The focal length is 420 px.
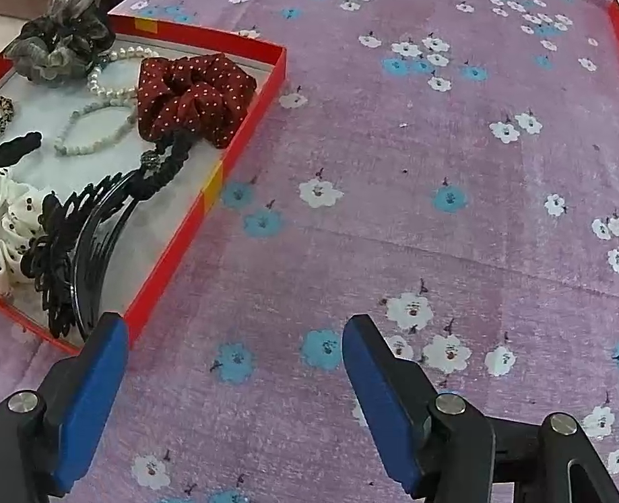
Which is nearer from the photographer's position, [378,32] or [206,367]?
[206,367]

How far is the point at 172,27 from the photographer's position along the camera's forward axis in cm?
30.7

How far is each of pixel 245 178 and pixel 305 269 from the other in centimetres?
7.6

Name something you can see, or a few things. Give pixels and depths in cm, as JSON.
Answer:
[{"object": "purple floral cloth", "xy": [478, 165], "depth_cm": 28.7}]

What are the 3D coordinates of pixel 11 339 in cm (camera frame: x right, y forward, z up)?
(-17.9, 20.2, -5.9)

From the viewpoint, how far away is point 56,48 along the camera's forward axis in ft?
0.837

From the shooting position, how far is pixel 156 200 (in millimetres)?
252

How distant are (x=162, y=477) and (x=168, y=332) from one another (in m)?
0.082

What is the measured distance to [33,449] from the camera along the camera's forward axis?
5.9 cm

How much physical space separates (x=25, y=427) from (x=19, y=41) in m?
0.346

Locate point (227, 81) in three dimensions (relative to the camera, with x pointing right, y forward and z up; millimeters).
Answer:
(-56, 273, 121)

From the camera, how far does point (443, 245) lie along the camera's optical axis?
255 millimetres

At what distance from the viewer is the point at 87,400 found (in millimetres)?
77

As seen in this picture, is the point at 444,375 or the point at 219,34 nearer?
the point at 444,375

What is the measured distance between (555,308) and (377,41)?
0.903 ft

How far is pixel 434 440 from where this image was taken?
7.5 centimetres

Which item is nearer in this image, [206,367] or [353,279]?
[206,367]

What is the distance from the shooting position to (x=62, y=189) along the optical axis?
9.75 inches
